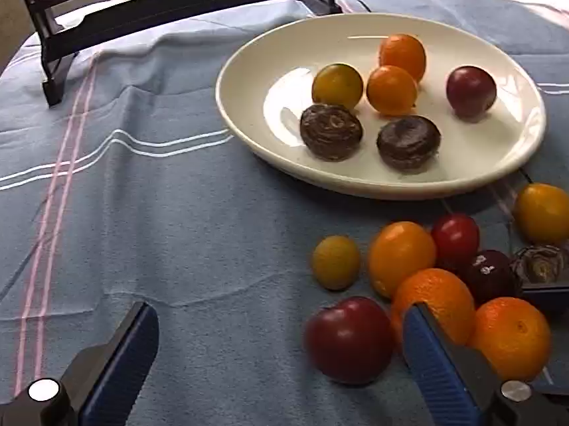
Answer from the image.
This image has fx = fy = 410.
width of the yellow-green fruit at (334, 259) in scene	2.5 cm
sensor-to-white plate at (264, 85) distance	33.4 cm
